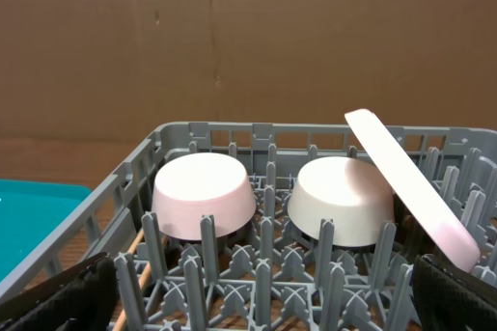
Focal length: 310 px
how far up or down should you move the gripper, in its own frame, to line up on the grey dish rack at pixel x=291, y=277? Measure in inches. No need to be exact. Write numbers in words.
Seven inches down.
I need to line up with the grey dish rack at pixel x=291, y=277. How far sideways? Measure in inches. No need to be exact. Write numbers in words.
One inch right.
Is the gripper currently to the right of the round white bowl at pixel x=202, y=187, so that it must move left?
Yes.
